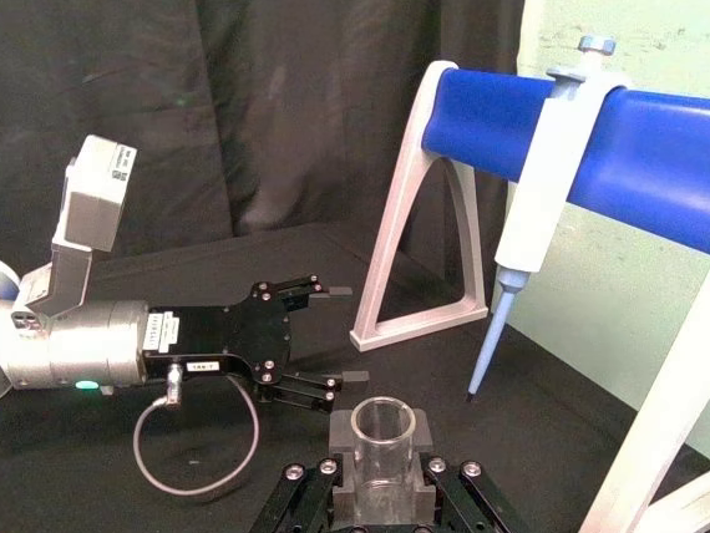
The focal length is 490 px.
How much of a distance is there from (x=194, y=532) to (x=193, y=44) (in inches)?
22.45

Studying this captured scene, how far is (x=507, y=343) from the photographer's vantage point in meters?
0.515

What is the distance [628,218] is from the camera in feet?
0.899

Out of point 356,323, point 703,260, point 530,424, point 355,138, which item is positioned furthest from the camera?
point 355,138

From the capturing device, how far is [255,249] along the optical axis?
71.4 centimetres

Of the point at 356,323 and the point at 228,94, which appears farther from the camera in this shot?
the point at 228,94

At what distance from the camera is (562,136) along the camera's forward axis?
282 mm

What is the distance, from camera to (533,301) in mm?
899

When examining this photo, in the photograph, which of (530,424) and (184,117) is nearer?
(530,424)

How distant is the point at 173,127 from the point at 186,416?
417 mm

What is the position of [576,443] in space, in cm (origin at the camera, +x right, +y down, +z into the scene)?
(17.8, 14.3, 39.6)

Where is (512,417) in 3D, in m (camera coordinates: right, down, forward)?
(0.135, 0.130, 0.423)

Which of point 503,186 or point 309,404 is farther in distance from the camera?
point 503,186

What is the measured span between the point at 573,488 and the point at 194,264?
52.1 cm

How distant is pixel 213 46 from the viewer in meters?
0.642

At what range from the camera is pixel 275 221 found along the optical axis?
784 mm

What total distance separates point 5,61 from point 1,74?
0.050ft

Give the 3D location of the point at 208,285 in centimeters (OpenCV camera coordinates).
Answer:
(-18.7, 2.5, 62.1)

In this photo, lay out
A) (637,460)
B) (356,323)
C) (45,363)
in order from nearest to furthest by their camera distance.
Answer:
(637,460) → (45,363) → (356,323)

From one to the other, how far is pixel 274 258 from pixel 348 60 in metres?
0.307

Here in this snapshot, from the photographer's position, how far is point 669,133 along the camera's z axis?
25.6cm

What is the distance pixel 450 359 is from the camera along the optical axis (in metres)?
0.494

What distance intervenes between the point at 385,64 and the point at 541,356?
48.1cm
